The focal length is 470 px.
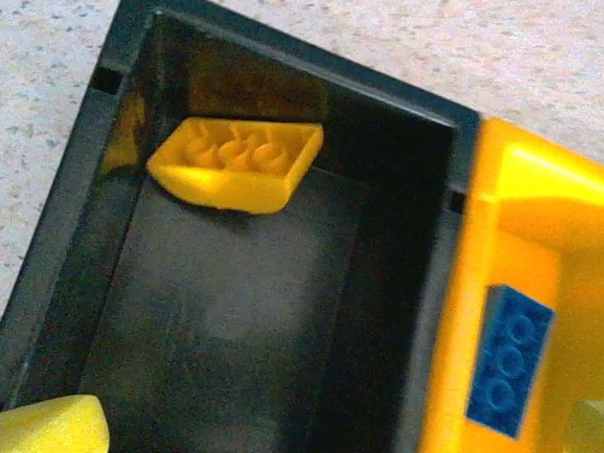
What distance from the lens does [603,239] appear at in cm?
21.2

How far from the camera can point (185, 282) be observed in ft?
0.659

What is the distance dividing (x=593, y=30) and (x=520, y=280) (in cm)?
17.1

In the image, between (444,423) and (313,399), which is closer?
(444,423)

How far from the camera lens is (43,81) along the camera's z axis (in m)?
0.203

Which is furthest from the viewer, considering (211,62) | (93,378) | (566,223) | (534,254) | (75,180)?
(534,254)

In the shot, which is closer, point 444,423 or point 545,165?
point 444,423

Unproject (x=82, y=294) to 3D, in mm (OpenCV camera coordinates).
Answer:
(-69, 22, 150)

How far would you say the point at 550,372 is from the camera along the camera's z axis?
0.234 meters

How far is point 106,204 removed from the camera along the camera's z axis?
0.149 metres

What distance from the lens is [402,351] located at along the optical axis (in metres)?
0.148

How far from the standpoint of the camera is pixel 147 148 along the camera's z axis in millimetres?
191

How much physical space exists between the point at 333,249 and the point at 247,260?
41 mm

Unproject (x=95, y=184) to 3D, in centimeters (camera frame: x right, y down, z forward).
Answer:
(-5.6, -1.1, 13.0)

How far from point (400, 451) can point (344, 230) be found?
10.9cm

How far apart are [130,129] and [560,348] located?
0.741 feet

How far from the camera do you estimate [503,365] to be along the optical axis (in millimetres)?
208

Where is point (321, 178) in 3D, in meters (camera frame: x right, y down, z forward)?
(0.010, -0.022, 0.223)

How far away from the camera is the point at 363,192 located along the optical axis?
0.227 metres

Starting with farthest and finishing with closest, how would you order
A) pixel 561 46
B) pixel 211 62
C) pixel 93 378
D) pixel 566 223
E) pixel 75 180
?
pixel 561 46, pixel 566 223, pixel 93 378, pixel 211 62, pixel 75 180

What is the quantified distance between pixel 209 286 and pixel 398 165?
0.312 feet

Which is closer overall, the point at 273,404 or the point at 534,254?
the point at 273,404

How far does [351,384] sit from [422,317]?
0.163 ft
